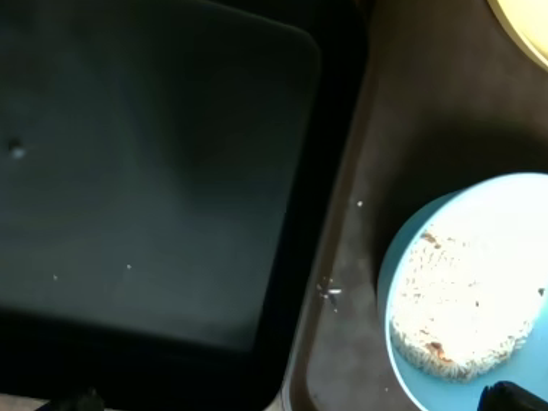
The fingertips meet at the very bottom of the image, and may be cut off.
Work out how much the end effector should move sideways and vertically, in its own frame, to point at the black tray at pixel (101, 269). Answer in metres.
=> left: 0.088 metres; down: 0.037 metres
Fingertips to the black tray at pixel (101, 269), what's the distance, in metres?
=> 0.155 metres
